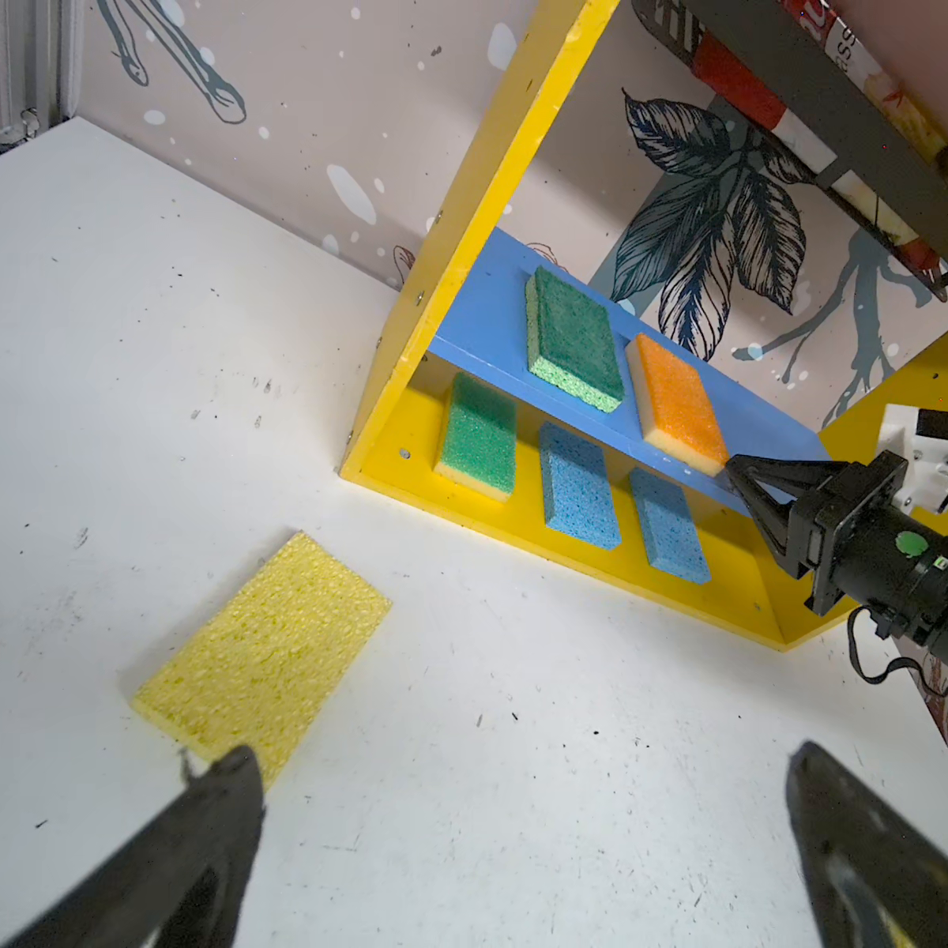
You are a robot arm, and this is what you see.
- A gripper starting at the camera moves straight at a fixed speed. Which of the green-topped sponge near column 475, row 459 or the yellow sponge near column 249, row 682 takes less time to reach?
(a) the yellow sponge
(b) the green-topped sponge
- (a)
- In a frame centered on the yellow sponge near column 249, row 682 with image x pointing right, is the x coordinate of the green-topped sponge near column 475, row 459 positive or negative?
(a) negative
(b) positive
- (b)
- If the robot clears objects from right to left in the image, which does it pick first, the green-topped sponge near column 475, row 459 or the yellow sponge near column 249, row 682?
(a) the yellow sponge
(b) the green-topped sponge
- (b)
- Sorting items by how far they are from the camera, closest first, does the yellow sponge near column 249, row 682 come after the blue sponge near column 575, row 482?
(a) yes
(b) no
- (b)
